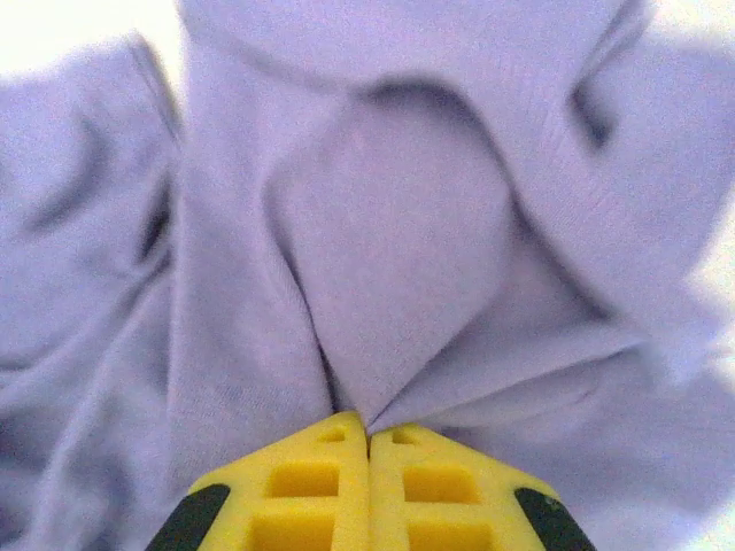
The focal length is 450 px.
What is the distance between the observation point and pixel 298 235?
4.24 inches

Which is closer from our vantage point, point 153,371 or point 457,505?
point 457,505

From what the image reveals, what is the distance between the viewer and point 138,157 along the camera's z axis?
0.426ft

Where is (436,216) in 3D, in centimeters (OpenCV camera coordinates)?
(1.7, -1.4, 10.6)

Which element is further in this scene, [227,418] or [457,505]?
[227,418]

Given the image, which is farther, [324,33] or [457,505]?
[324,33]

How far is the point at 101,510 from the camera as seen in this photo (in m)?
0.112

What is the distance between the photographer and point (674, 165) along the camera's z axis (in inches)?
4.41

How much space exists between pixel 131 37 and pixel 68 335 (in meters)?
0.091

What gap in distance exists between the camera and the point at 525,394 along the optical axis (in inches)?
4.08

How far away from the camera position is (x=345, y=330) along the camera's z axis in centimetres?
10.2

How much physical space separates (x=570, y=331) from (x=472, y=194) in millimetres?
39

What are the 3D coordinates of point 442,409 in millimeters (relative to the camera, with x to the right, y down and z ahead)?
(17, 29, 96)

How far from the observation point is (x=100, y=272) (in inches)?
4.82

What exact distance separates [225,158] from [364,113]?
0.122 ft

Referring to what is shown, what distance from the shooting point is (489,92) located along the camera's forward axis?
0.346 feet

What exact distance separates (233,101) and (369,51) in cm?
3.8
